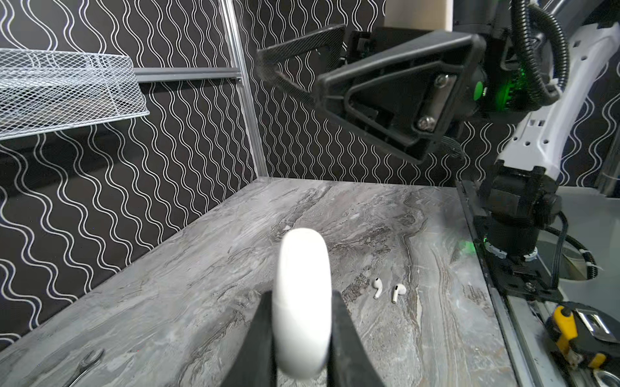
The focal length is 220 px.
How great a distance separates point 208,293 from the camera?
15.92 inches

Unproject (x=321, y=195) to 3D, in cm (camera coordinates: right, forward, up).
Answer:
(5.4, 69.3, -4.2)

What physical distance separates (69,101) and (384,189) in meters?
0.71

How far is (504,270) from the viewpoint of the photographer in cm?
34.7

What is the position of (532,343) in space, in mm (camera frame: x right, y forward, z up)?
(278, 265, -186)

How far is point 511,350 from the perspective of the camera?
0.859 ft

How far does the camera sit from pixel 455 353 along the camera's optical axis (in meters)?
0.27

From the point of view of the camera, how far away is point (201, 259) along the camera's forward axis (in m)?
0.50

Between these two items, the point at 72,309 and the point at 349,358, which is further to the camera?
the point at 72,309

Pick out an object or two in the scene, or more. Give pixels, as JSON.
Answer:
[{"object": "tape measure", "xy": [564, 323]}]

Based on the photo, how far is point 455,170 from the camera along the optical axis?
64.1cm

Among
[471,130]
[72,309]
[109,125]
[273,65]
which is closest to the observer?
[273,65]

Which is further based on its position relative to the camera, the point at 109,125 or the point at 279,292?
the point at 109,125

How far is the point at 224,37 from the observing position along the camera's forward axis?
31.05 inches

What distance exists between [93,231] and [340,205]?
0.59 meters

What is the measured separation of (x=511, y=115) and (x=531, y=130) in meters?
0.16

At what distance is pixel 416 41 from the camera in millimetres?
112

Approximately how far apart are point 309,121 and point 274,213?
348 millimetres
